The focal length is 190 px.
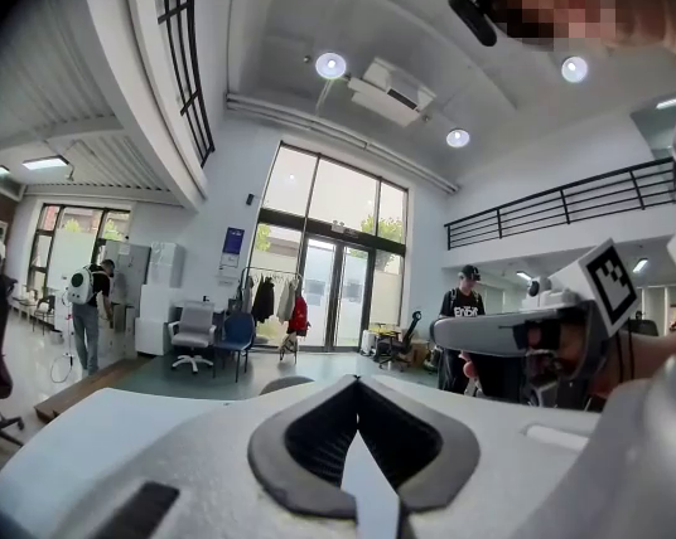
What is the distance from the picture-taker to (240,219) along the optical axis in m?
3.203

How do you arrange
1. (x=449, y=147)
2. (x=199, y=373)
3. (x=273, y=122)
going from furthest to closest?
(x=449, y=147)
(x=273, y=122)
(x=199, y=373)

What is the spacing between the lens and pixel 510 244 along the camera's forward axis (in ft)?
10.281

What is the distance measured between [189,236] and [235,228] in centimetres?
79.8

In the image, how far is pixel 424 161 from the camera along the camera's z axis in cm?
472.8

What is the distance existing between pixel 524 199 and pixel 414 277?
10.245 feet

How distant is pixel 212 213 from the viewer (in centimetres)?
302.0

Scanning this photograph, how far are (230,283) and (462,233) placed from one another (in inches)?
215.17

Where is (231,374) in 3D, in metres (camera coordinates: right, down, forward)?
(-1.421, 1.350, 2.130)

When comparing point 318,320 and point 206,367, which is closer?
point 206,367

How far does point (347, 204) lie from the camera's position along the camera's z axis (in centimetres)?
433.9

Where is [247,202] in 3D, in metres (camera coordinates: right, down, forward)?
(-1.653, -1.239, 3.270)

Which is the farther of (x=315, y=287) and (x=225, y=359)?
(x=315, y=287)

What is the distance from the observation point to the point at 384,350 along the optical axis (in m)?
3.420

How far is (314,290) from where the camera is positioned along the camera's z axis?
3852 millimetres

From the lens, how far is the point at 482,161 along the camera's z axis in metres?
4.039

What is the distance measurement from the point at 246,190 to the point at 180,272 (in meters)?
1.835

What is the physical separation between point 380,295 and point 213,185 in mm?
4124

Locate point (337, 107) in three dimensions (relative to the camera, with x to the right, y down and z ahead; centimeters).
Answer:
(-9.3, -392.7, 386.0)

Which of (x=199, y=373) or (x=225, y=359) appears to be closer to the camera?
(x=199, y=373)

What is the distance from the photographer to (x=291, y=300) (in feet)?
10.148

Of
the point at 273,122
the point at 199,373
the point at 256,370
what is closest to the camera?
the point at 199,373

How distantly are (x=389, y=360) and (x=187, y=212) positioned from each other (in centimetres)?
456.5
